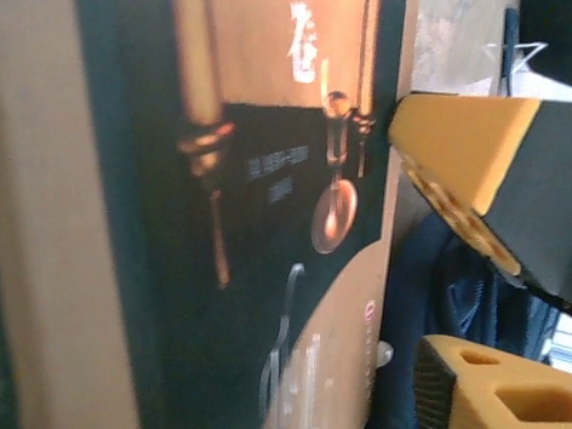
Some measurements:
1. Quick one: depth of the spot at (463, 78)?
Depth: 26.3 centimeters.
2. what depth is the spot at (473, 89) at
It's 28.4 centimeters away.
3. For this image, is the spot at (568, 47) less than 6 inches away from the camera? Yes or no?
No.
